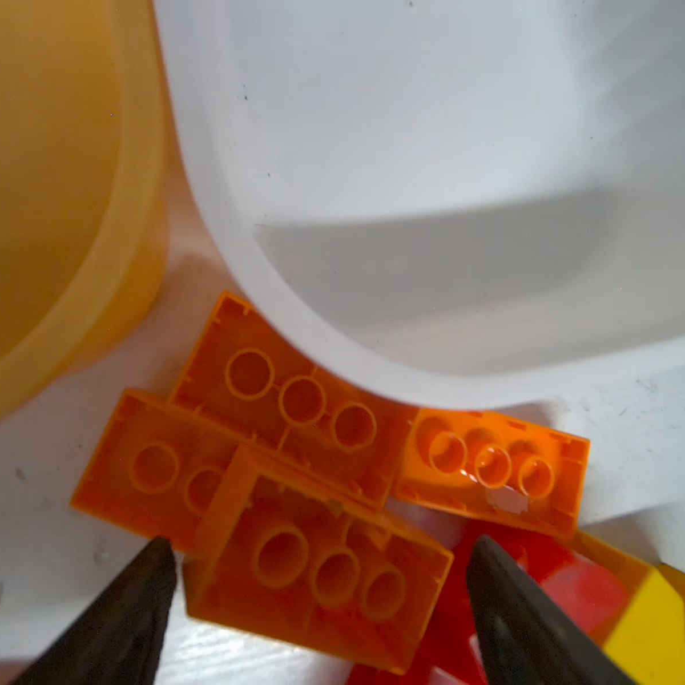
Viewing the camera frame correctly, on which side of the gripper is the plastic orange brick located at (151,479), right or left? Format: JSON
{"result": "left"}
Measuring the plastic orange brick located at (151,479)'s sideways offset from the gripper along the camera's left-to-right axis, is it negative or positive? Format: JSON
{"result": "negative"}
